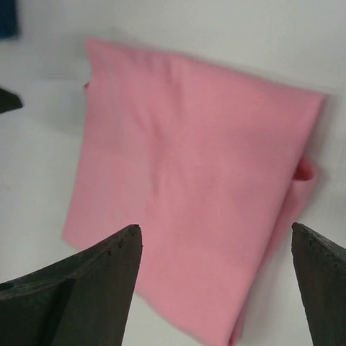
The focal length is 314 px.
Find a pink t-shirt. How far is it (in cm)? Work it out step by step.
Pixel: (189, 180)
Edges: (148, 302), (214, 65)
Apparent size = √((214 - 148)² + (302 - 65)²) = 246 px
Physical size ≈ 22.3 cm
Depth = focal length · physical size / apparent size = 314 · 22.3 / 246 = 28.5 cm
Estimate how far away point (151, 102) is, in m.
0.28
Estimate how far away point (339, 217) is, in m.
0.20
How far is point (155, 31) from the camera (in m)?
0.27
